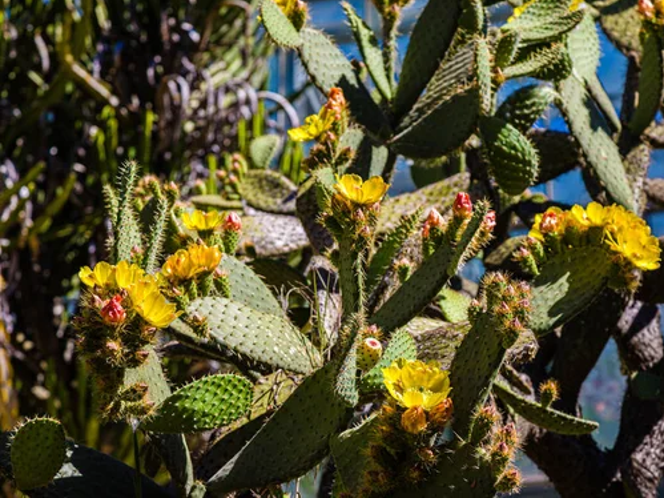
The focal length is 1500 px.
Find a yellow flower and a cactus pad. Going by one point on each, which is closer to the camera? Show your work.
Yellow flower: at (417, 384), depth ≈ 153.0 cm
Cactus pad: at (252, 336), depth ≈ 173.2 cm
Comparison: 153.0 < 173.2
Closer to the camera: yellow flower
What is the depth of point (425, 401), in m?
1.501
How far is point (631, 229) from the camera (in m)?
1.796
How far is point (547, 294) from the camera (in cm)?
181.0
